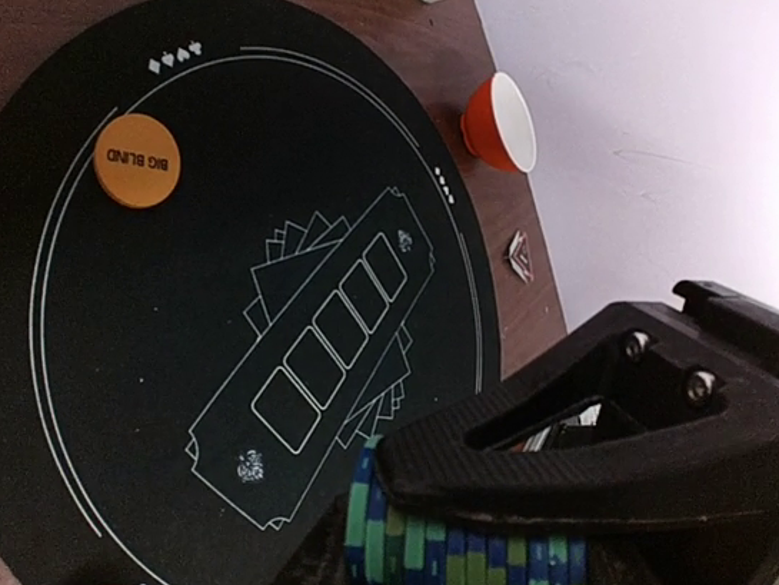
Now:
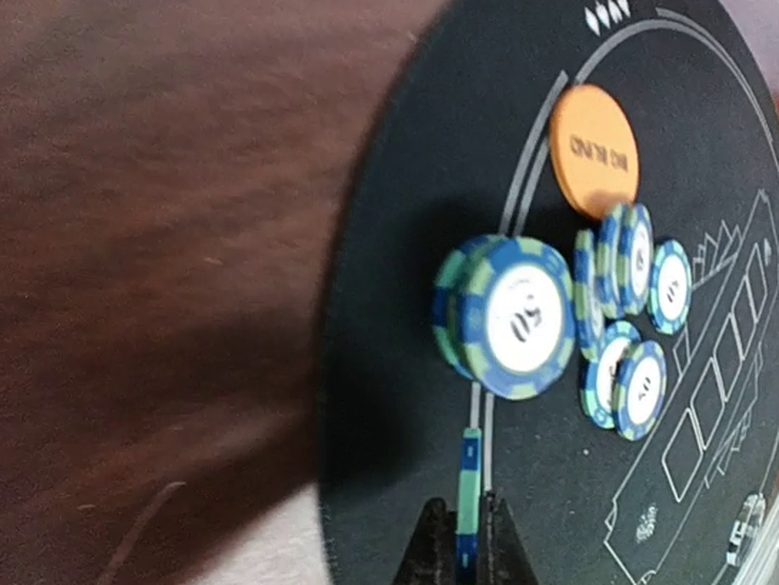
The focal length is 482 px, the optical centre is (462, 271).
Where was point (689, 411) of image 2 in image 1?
[283, 369]
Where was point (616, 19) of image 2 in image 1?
[183, 60]
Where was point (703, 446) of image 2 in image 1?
[320, 407]
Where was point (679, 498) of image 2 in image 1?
[295, 451]
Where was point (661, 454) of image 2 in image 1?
[248, 400]
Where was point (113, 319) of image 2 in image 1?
out of view
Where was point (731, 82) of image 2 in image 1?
[346, 97]
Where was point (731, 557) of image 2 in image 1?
hidden
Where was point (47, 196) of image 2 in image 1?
out of view
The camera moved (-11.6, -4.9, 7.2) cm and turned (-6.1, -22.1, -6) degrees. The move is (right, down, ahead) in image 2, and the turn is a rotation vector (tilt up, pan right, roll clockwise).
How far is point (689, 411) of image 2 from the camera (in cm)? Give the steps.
In image 1: (283, 369)
Lens distortion: too large to triangulate
Estimated depth ≈ 21.9 cm
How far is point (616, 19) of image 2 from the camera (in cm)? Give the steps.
In image 1: (183, 60)
Lens distortion: too large to triangulate
Estimated depth ≈ 17.9 cm
